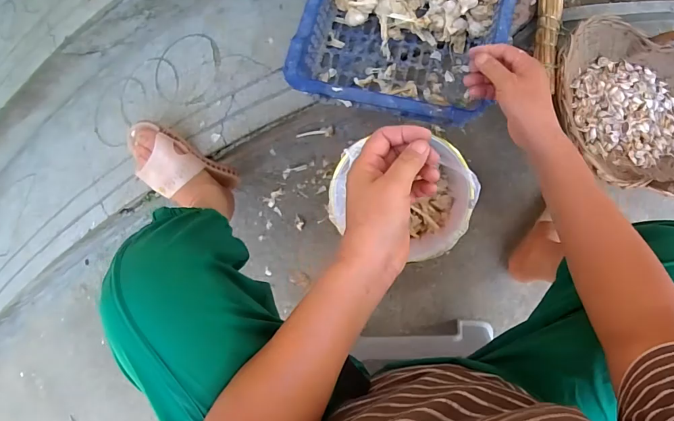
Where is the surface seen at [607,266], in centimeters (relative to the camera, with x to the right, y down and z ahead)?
(23.7, 4.3, 31.1)

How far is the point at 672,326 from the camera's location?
25.2cm

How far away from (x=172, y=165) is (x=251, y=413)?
0.460 metres

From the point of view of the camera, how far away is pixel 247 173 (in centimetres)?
83.5

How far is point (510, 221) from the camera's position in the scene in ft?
2.580

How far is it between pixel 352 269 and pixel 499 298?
0.592 m

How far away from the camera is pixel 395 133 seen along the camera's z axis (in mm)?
355

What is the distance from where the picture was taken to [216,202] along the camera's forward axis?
67.5cm

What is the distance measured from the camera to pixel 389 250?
31.4 centimetres

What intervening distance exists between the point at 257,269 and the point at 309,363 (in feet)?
1.868

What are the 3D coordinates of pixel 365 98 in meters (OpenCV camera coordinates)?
(0.032, -0.148, 0.535)

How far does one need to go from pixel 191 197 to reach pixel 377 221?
450 millimetres

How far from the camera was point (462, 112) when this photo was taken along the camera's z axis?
0.506m

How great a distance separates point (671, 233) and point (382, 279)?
30.2cm

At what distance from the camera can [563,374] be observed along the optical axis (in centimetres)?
38.4

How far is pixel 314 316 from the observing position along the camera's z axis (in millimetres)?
308

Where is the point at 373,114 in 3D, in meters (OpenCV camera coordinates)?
(0.065, -0.190, 0.809)

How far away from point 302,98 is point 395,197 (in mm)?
406
